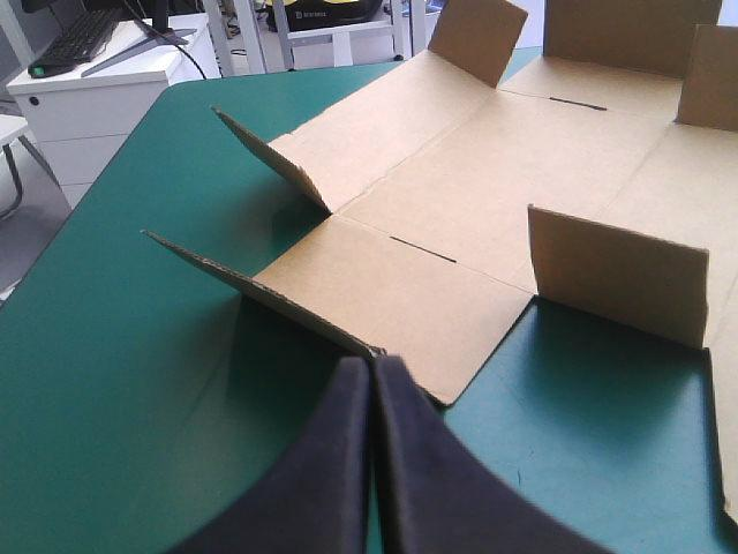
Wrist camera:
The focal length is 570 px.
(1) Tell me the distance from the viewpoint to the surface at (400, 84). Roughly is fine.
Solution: roughly 56 cm
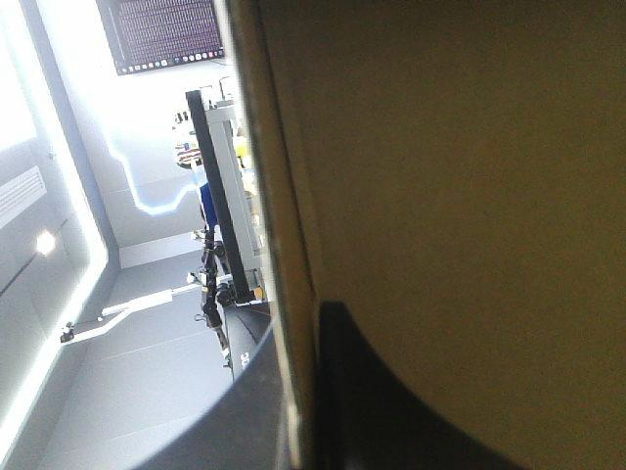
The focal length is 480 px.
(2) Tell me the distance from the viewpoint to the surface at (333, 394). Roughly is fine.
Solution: roughly 8 cm
